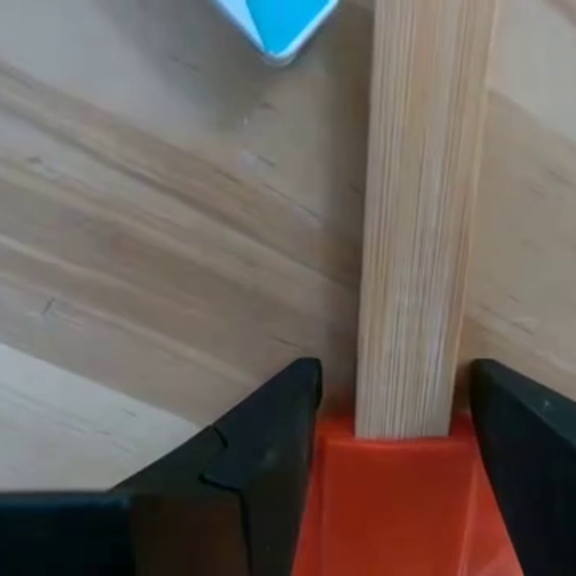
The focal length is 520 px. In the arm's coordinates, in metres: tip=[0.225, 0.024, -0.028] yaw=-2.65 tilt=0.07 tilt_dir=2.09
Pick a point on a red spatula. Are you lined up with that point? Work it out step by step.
Red spatula: pixel (408, 479)
Spot straight below the gripper: (398, 376)
Gap right in the picture ≈ 0.001 m
Gap up in the picture ≈ -0.009 m
Picture right, in the arm's axes = (cos(yaw), sin(yaw)) = (cos(-2.65), sin(-2.65)) = (-0.882, -0.472)
Picture up, in the arm's axes = (-sin(yaw), cos(yaw)) = (0.472, -0.882)
Move = gap right × picture right + gap up × picture up = 0.001 × (-0.882, -0.472) + (-0.009) × (0.472, -0.882) = (-0.005, 0.007) m
Goal = tip + move = (0.225, 0.024) + (-0.005, 0.007) = (0.220, 0.031) m
Length of the move = √((-0.005)² + 0.007²) = 0.009 m
Lined up (within 0.02 m)? 0.009 < 0.02, so yes
